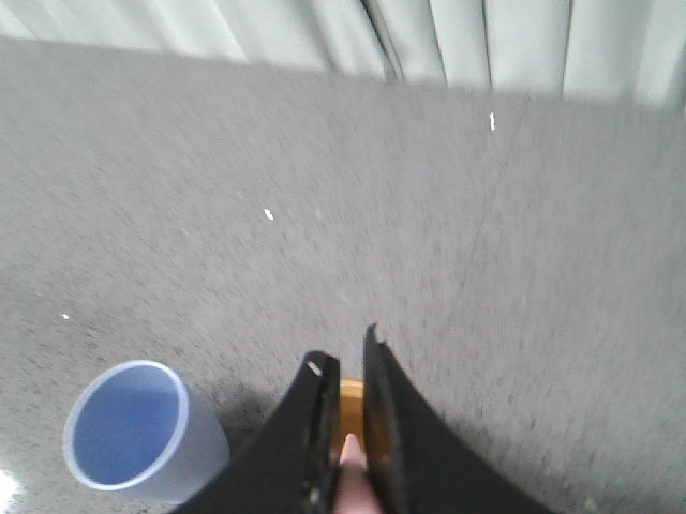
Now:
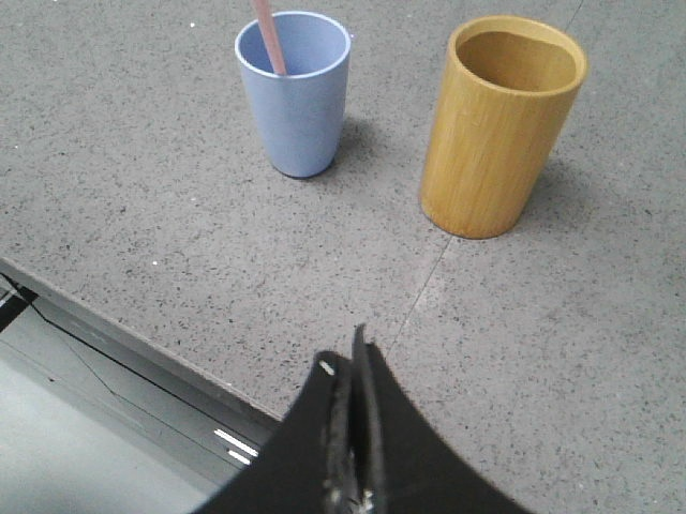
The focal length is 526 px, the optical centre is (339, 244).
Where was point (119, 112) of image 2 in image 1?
[19, 425]
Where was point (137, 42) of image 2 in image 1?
[42, 315]
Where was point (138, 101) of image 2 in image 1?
[38, 404]
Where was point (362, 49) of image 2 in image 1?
[266, 280]
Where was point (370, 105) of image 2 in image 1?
[271, 367]
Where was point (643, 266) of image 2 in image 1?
out of view
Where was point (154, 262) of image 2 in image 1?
out of view
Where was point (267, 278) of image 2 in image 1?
out of view
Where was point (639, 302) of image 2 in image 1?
out of view
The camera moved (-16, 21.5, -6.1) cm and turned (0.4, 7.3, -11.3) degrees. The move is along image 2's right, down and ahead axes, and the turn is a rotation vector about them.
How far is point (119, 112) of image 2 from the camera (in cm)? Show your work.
Same point in image 1: (19, 425)
Lens distortion: small
Without the rotation = (19, 425) rotated by (-0.4, -7.3, 11.3) degrees = (-116, 367)
Parallax in y = 367 - 112 = 255 px
Pixels from centre = 367 - 244 = 123 px
Depth = (focal length * move down - pixels from centre * move ahead) / parallax = (526 * 21.5 - 123 * (-6.1)) / 255 = (11309 - (-750.3)) / 255 = 12059.3 / 255 = 47.3 cm
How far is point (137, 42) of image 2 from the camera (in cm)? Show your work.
Same point in image 1: (42, 315)
Lens distortion: small
Without the rotation = (42, 315) rotated by (-0.4, -7.3, 11.3) degrees = (-63, 253)
Parallax in y = 253 - 42 = 211 px
Pixels from centre = 253 - 244 = 9 px
Depth = (focal length * move down - pixels from centre * move ahead) / parallax = (526 * 21.5 - 9 * (-6.1)) / 211 = (11309 - (-54.9)) / 211 = 11363.9 / 211 = 53.9 cm
